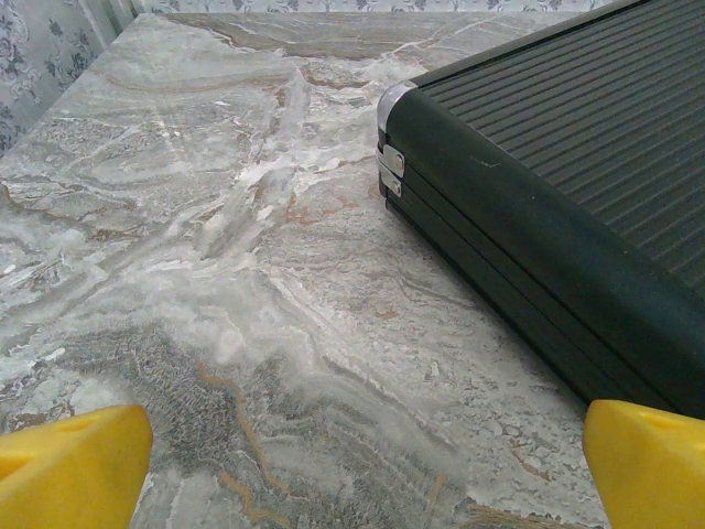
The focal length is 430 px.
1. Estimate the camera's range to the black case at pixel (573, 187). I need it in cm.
13.0 cm
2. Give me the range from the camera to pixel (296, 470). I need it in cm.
14.6 cm
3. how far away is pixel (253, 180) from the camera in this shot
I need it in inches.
9.4 in
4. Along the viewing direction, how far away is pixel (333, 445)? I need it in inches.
5.9 in
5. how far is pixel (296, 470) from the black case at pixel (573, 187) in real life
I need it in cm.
12.7 cm
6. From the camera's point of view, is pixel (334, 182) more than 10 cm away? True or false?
True
